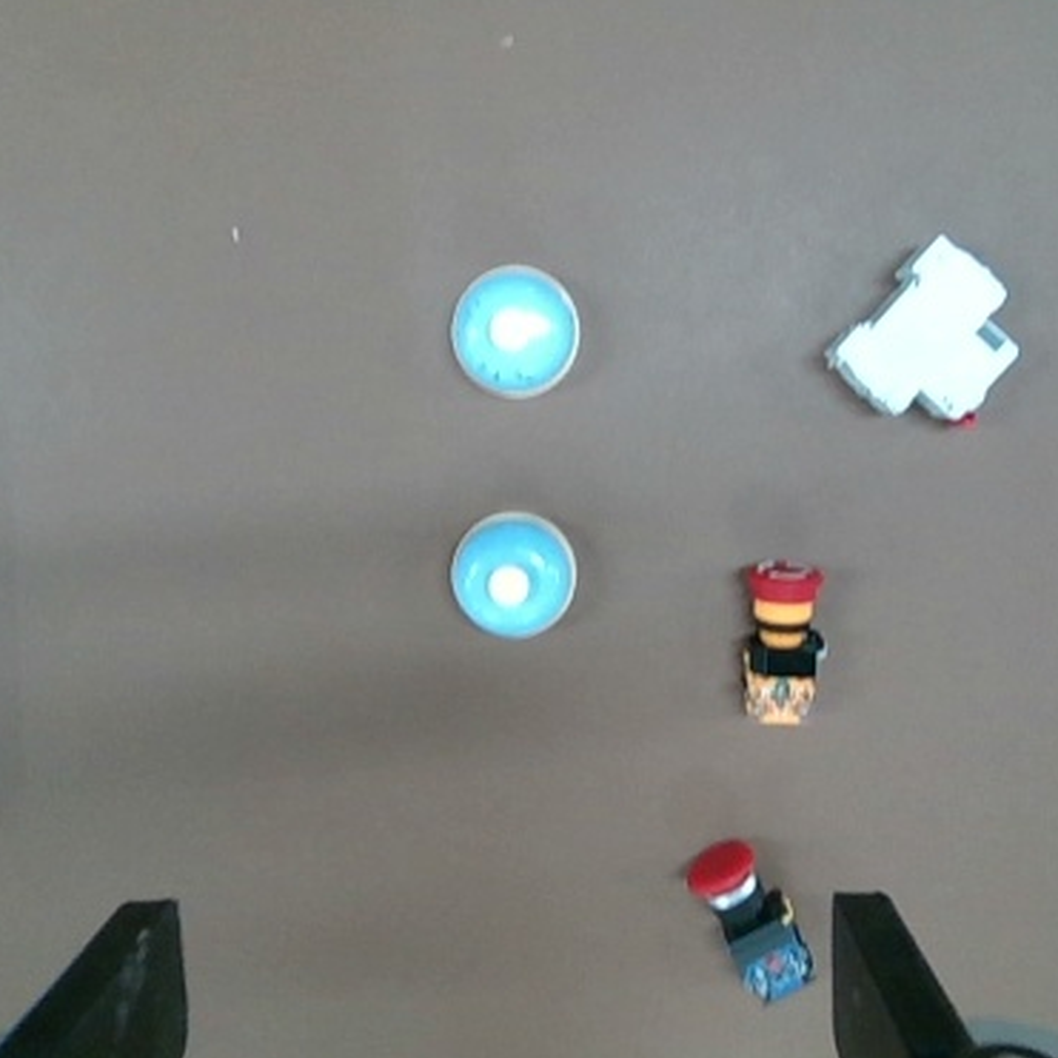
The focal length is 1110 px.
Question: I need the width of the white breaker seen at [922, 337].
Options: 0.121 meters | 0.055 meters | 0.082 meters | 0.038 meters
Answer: 0.082 meters

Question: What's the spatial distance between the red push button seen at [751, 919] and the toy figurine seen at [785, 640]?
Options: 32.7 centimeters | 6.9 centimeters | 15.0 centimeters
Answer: 15.0 centimeters

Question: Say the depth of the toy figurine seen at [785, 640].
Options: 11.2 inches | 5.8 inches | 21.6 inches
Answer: 21.6 inches

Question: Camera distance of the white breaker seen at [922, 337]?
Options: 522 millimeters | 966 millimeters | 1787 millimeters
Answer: 522 millimeters

